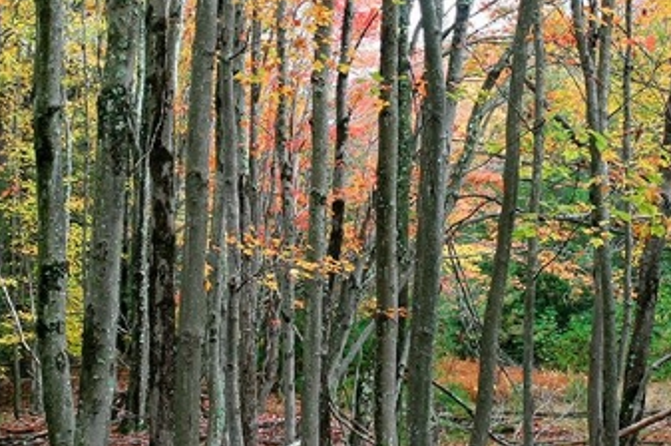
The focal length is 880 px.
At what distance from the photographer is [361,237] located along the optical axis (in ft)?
41.1

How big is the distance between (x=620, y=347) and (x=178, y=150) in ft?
37.3

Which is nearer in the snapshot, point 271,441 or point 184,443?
point 184,443

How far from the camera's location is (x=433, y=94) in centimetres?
457

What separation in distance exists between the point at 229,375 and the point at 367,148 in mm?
10022

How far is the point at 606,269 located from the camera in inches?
248

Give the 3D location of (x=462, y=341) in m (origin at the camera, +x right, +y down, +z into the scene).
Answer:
(2.97, 2.74, 20.57)

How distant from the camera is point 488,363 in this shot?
19.9 ft

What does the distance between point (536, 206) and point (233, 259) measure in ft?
13.2

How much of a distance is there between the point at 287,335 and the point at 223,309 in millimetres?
2266

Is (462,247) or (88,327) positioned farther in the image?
(462,247)

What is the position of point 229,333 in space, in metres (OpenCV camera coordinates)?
(-0.94, 0.98, 7.96)

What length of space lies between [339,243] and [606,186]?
5.36 metres

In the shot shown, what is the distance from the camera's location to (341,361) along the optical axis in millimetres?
12161

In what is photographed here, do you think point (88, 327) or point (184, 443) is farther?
point (184, 443)

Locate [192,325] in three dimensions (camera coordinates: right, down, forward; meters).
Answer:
(-0.86, 0.61, 5.34)

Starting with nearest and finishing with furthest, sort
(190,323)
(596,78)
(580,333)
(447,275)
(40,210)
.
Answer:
(40,210), (190,323), (596,78), (447,275), (580,333)

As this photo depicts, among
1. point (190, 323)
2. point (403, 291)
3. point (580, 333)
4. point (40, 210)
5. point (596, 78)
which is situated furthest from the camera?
point (580, 333)

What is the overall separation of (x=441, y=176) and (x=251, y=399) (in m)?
8.58

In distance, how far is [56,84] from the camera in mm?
4114

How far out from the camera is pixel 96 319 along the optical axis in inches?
162

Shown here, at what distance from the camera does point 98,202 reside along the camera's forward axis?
4.14 meters

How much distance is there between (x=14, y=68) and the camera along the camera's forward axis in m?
19.3
